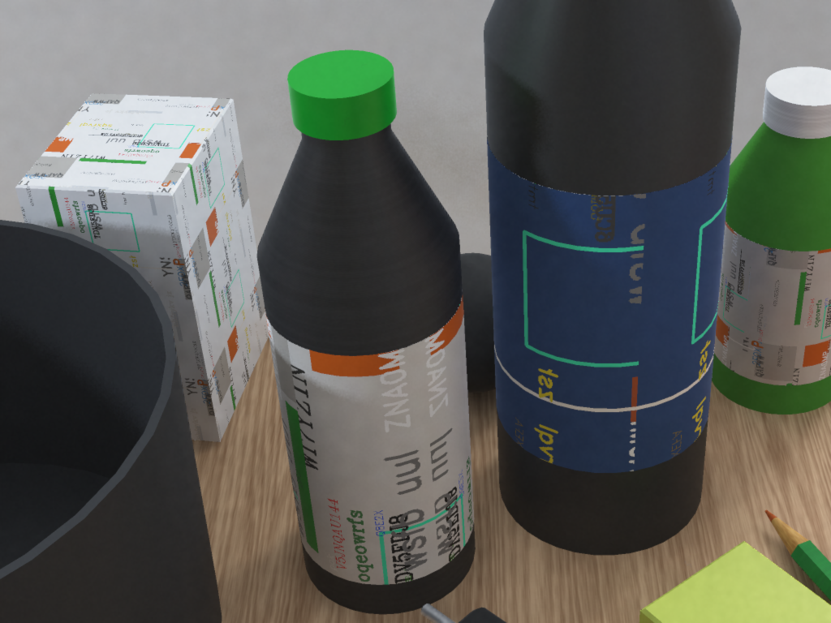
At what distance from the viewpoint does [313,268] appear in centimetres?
39.5

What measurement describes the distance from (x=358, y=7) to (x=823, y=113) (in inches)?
13.34

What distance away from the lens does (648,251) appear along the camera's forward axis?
0.413 meters

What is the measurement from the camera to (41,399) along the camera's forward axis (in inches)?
20.48

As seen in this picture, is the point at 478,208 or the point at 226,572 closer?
the point at 226,572

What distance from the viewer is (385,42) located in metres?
0.763

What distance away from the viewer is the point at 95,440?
0.522 metres

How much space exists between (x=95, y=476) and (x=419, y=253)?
20.1 cm

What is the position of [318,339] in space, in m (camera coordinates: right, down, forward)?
(-0.029, 0.008, 0.405)

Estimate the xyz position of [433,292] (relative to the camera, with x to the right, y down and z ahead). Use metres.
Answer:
(0.005, -0.006, 0.404)

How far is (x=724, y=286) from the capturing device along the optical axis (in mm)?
530

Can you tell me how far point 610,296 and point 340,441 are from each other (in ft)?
0.312

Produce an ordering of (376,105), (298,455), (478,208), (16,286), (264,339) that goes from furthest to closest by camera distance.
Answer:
(478,208), (264,339), (16,286), (298,455), (376,105)

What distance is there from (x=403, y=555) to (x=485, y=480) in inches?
2.96

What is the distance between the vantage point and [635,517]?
47.9 cm

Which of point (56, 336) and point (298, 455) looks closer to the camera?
point (298, 455)

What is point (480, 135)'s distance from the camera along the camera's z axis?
79.7 cm
